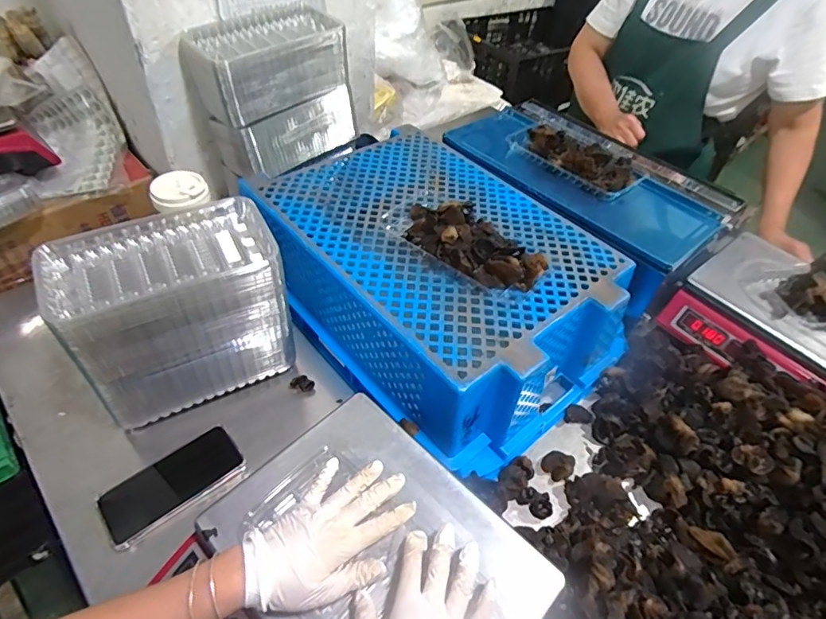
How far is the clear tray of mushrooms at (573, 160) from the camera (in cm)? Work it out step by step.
Opposite edges: (526, 137), (634, 182)
True size across the line of sight ≈ 21.1 cm
Size in pixels = sqrt((634 - 526)^2 + (182 - 137)^2) = 117 px
Focal length ≈ 480 px
Distance from the camera = focal length * true size / size in pixels = 480 * 21.1 / 117 = 86.6 cm
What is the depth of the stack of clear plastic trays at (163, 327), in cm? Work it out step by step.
Opposite edges: (42, 318), (281, 259)
True size across the line of sight ≈ 31.7 cm
Size in pixels = sqrt((281 - 42)^2 + (318 - 259)^2) = 246 px
Distance from the camera = focal length * true size / size in pixels = 480 * 31.7 / 246 = 61.9 cm
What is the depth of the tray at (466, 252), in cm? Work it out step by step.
Opposite edges: (412, 205), (536, 281)
True size across the line of sight ≈ 20.4 cm
Size in pixels = sqrt((536 - 412)^2 + (281 - 205)^2) = 145 px
Distance from the camera = focal length * true size / size in pixels = 480 * 20.4 / 145 = 67.5 cm
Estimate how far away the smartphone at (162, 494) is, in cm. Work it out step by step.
Opposite edges: (105, 525), (235, 443)
True size across the line of sight ≈ 18.6 cm
Size in pixels = sqrt((235 - 105)^2 + (525 - 443)^2) = 154 px
Distance from the camera = focal length * true size / size in pixels = 480 * 18.6 / 154 = 58.0 cm
